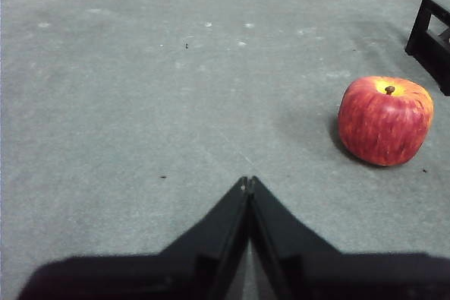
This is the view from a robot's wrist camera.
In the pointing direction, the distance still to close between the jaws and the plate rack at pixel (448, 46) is 300 millimeters.
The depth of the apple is 261 millimeters.
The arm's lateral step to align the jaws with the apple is 104 millimeters to the right.
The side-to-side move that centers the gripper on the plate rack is 238 millimeters to the right.
